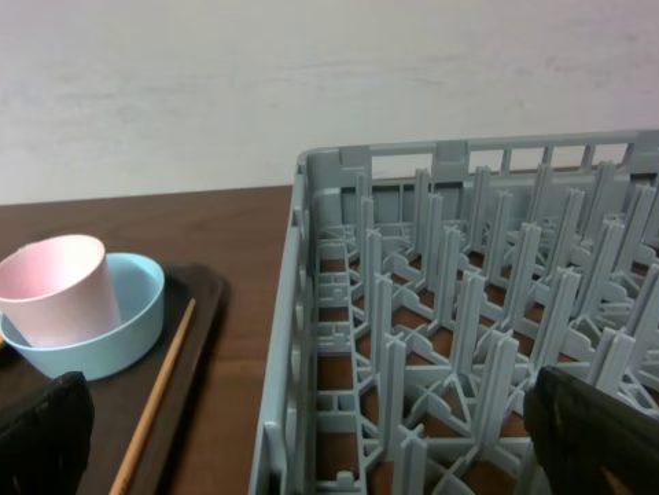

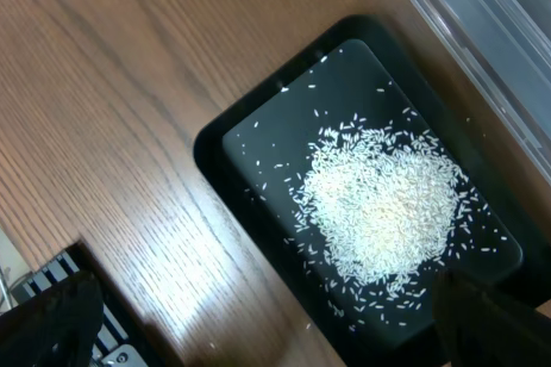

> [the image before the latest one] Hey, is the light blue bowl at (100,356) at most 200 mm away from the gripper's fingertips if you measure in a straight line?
No.
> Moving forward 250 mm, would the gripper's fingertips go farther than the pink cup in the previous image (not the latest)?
Yes.
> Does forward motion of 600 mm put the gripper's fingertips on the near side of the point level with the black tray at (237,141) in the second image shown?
No.
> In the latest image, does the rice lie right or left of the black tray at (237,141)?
right
